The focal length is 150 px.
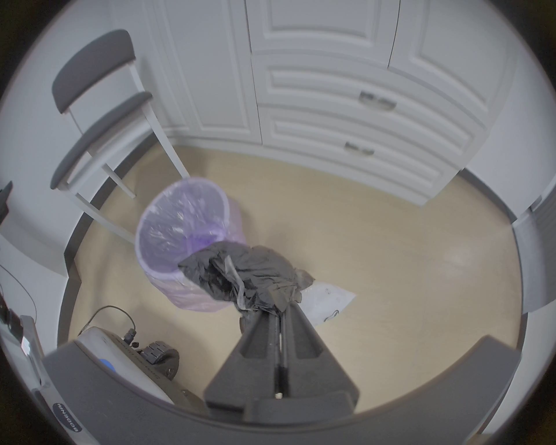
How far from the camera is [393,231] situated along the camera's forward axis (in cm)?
49.2

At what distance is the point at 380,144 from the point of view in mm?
419

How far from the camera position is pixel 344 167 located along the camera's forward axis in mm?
578

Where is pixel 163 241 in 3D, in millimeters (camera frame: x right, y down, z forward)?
(-277, 45, 307)

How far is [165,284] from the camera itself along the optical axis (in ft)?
0.704

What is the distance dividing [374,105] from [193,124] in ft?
2.661

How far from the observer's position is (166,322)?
1.203 ft

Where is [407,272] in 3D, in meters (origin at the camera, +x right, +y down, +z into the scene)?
(0.461, 0.177, 0.415)

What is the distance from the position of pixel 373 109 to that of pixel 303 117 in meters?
0.237

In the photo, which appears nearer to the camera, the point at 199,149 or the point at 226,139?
the point at 226,139

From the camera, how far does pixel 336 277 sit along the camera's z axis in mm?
432

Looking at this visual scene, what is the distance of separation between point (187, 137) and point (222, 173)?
0.396m

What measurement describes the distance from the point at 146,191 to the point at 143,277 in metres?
0.486

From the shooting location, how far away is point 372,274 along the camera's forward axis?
0.427 metres

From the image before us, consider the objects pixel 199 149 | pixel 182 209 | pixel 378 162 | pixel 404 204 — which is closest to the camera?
pixel 182 209

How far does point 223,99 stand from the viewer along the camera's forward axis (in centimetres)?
48.1

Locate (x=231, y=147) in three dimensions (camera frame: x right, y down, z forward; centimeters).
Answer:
(-24.5, -39.6, 72.6)

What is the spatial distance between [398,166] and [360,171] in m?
0.157

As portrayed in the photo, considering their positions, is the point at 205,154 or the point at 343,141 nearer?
the point at 343,141

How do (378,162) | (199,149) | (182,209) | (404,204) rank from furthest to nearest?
(199,149) > (404,204) > (378,162) > (182,209)

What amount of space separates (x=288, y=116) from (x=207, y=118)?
405mm

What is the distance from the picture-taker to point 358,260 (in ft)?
1.485

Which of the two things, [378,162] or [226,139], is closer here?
[378,162]
